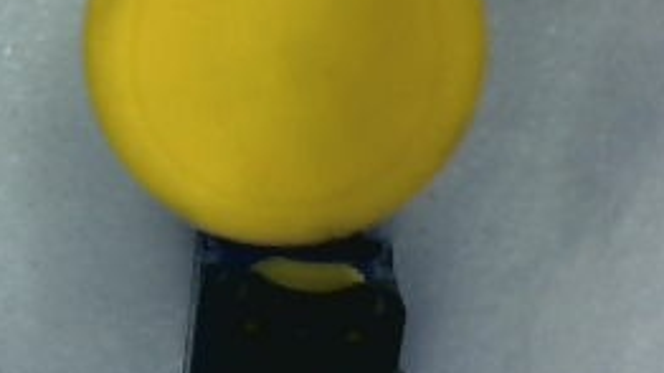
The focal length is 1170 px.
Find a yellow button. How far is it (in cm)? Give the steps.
Pixel: (287, 41)
Opposite edges: (87, 45), (485, 45)
Size in pixels = 485 - 87 = 398 px
Real size ≈ 3.7 cm
Depth = focal length × real size / size in pixels = 1170 × 3.7 / 398 = 10.9 cm
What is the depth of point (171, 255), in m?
0.194
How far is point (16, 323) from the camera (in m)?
0.197
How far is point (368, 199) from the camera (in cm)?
11.2
